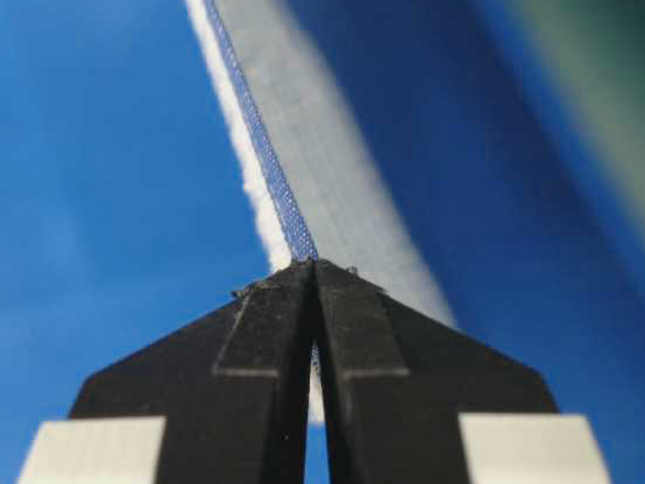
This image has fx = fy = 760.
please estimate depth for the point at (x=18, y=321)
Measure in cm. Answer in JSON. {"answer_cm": 39.6}
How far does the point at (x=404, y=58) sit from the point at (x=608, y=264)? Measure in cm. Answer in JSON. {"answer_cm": 17.7}
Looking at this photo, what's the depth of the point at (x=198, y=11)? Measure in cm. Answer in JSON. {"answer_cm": 47.5}
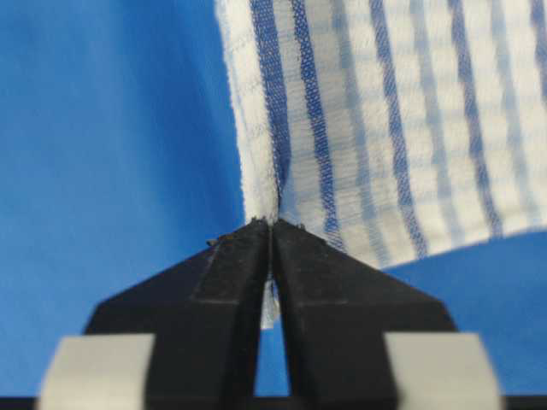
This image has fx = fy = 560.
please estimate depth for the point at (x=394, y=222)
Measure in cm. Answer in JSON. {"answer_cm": 19.3}
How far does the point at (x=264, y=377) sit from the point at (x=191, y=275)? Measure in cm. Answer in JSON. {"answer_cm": 12.2}
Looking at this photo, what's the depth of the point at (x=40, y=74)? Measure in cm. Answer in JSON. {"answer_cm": 20.6}
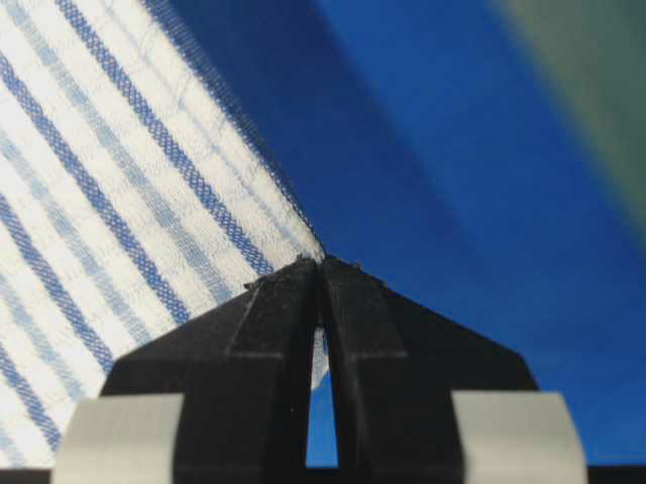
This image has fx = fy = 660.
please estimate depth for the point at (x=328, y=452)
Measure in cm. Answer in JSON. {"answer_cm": 21.9}
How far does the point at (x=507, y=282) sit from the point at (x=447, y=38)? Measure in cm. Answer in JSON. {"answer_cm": 8.9}
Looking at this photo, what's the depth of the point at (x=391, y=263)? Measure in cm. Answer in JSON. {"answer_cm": 22.8}
